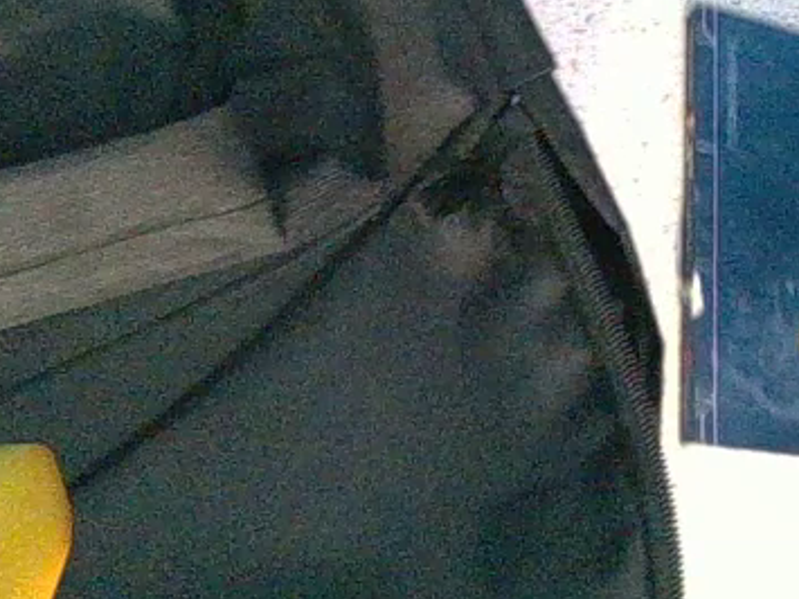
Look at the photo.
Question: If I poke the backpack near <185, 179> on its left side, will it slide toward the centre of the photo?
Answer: yes

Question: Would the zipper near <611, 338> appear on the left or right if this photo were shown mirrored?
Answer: left

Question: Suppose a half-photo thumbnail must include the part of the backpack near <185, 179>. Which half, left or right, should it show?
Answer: left

